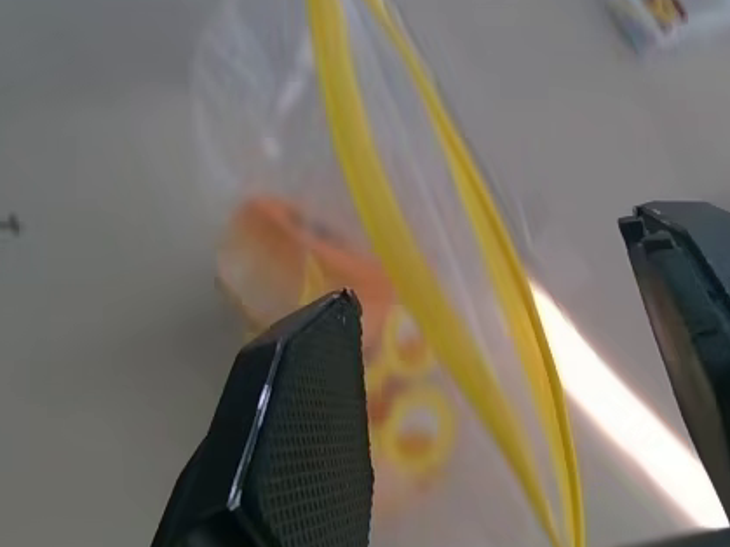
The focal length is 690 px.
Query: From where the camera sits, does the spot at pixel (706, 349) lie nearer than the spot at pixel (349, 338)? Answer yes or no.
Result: yes
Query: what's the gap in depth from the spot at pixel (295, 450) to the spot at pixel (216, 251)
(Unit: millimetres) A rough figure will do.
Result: roughly 183 mm
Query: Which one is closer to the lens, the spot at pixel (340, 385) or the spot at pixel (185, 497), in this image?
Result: the spot at pixel (185, 497)
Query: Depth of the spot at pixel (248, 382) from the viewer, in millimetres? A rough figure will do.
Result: roughly 79 mm
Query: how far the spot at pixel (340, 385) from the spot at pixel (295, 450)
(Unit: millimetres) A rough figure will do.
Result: roughly 20 mm
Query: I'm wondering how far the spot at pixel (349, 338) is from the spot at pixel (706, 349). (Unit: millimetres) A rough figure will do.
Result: roughly 53 mm
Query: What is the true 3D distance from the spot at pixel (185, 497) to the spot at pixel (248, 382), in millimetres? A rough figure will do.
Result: roughly 14 mm
